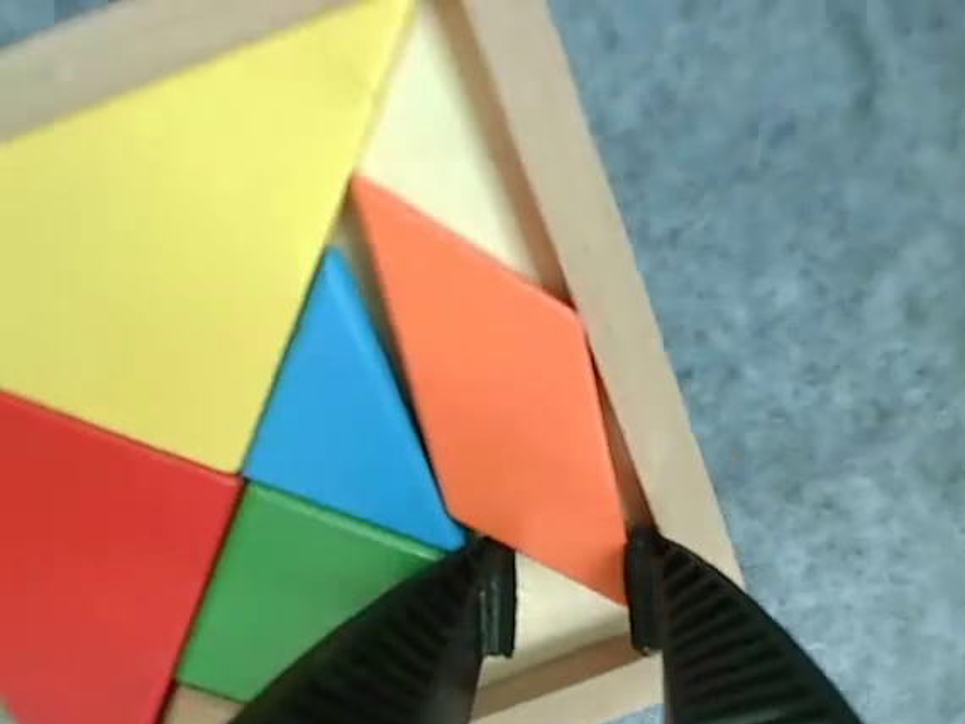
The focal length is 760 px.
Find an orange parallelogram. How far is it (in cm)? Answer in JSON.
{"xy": [491, 396], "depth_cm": 11.0}
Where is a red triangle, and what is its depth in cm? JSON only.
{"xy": [85, 575], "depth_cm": 11.1}
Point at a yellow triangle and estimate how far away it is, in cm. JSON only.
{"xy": [168, 235], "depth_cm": 9.6}
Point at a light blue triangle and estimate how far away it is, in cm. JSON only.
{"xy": [341, 425], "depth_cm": 10.8}
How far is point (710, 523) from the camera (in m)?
0.119
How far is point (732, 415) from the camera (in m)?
0.119
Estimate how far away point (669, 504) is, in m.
0.117
